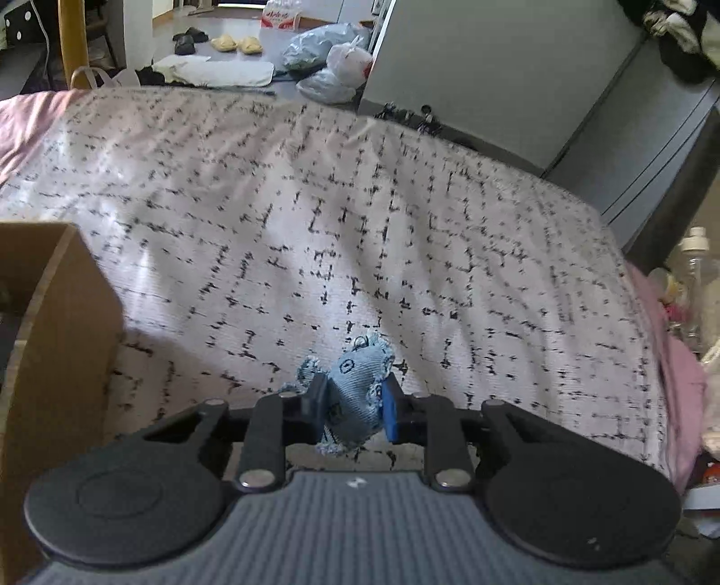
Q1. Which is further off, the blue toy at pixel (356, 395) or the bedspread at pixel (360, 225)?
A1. bedspread

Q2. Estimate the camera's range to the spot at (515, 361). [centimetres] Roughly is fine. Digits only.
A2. 25

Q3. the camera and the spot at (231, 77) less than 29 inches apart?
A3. No

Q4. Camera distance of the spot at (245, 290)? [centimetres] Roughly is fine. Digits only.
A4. 23

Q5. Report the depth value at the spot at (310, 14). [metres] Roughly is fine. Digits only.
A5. 1.65

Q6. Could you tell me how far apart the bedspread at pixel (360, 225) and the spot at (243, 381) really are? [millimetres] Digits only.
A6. 166

